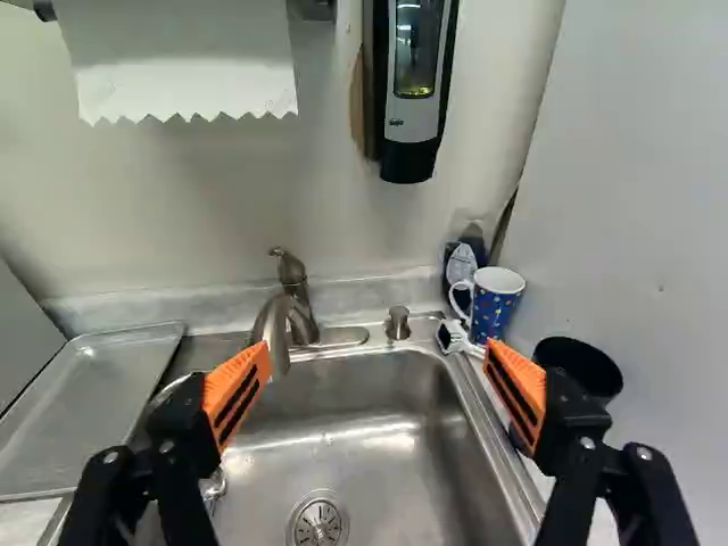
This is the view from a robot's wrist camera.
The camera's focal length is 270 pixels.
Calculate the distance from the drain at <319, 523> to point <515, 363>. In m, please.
They're about 0.562 meters apart.
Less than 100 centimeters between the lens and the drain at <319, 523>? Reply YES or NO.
YES
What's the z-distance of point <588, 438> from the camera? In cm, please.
It's roughly 10.5 centimeters from the lens.
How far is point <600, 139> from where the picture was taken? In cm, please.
Estimated at 33.0 centimeters.
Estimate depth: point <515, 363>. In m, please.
0.146 meters or so.
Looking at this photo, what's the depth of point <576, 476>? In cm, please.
Roughly 9.2 centimeters.
